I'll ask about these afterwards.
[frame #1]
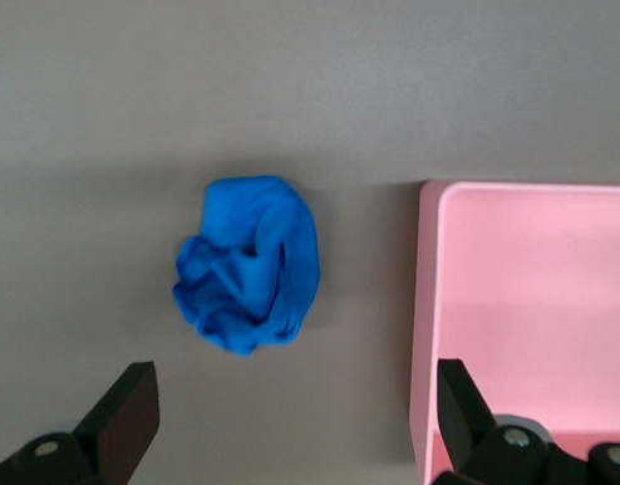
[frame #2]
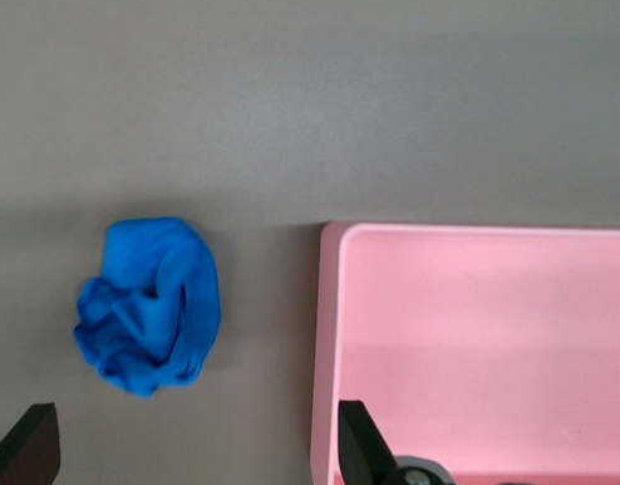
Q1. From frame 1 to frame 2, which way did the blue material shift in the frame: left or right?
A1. Left

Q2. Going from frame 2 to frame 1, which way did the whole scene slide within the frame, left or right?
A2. Right

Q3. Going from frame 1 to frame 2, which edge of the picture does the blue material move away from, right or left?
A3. Right

